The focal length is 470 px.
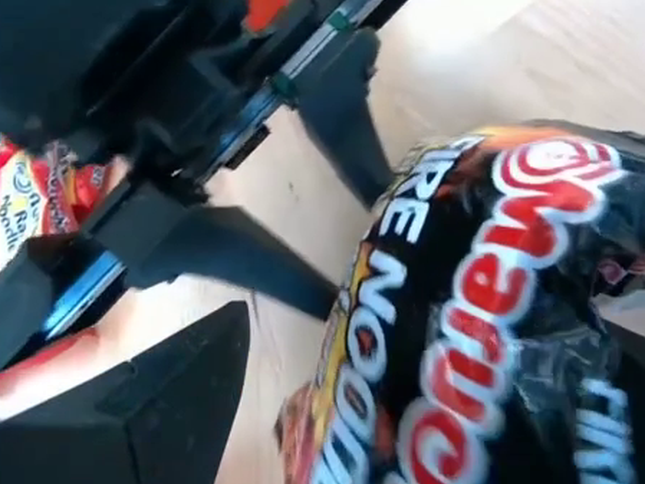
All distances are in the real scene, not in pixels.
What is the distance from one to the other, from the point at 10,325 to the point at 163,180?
0.050 metres

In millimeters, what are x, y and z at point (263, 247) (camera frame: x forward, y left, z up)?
(130, 16, -2)

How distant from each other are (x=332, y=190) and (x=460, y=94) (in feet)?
0.207

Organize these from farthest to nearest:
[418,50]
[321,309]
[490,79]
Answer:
[418,50], [490,79], [321,309]

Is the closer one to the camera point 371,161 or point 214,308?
point 371,161

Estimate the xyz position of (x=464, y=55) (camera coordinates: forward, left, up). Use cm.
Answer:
(18.0, -5.6, 7.3)

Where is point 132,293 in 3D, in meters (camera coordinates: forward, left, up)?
(0.254, 0.101, -0.028)

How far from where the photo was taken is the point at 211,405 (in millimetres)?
81

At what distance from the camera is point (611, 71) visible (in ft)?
0.473

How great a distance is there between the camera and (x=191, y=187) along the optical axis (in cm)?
12.4

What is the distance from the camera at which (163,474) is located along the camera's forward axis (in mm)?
65

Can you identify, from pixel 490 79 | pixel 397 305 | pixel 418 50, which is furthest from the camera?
pixel 418 50

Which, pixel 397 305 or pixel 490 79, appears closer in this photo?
pixel 397 305

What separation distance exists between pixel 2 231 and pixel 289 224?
0.189 m

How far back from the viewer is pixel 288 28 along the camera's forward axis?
0.387 ft

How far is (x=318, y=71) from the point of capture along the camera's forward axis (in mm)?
123

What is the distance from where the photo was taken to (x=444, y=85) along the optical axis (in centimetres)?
18.1

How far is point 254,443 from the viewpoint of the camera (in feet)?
0.586

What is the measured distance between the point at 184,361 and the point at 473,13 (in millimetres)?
176

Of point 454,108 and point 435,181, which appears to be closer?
point 435,181

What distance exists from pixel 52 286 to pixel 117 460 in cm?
7.7

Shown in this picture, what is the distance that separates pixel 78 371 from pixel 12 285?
0.555ft

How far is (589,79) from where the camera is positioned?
14.8cm
